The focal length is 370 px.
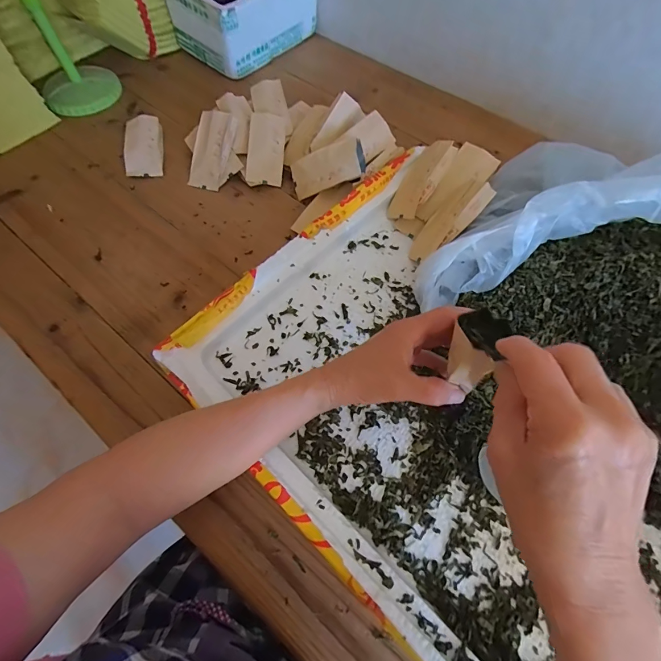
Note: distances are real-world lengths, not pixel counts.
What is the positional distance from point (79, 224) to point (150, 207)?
9.6cm

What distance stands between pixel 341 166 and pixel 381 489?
1.298 ft

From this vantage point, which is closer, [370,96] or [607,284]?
[607,284]

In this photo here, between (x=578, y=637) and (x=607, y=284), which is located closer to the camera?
(x=578, y=637)

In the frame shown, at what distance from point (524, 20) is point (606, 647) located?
70.0 centimetres

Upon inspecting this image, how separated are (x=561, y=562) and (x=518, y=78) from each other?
26.91 inches

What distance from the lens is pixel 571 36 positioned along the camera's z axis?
1.628 feet

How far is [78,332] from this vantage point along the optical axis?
0.434m

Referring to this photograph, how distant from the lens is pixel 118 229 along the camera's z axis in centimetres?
51.8

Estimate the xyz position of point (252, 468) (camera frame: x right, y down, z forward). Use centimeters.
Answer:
(-7.0, 12.5, 33.1)

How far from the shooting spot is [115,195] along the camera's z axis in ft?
1.763

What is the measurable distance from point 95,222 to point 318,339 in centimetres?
37.3

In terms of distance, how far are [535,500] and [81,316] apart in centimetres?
49.5

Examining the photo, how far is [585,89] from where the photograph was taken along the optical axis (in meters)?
0.523

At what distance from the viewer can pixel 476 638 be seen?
11.45 inches

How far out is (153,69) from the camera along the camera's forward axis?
68.4cm

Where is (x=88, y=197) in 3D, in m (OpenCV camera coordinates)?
(-0.352, -0.194, 0.533)

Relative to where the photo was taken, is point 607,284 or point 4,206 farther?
point 4,206

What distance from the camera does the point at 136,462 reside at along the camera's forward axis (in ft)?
0.944

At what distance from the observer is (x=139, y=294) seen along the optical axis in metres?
0.472

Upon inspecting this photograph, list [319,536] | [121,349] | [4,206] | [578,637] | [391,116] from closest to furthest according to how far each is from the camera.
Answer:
1. [578,637]
2. [319,536]
3. [121,349]
4. [4,206]
5. [391,116]

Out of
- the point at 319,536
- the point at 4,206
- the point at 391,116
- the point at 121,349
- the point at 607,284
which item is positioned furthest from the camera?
the point at 391,116

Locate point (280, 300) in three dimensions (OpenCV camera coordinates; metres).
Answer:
(-0.059, -0.036, 0.436)
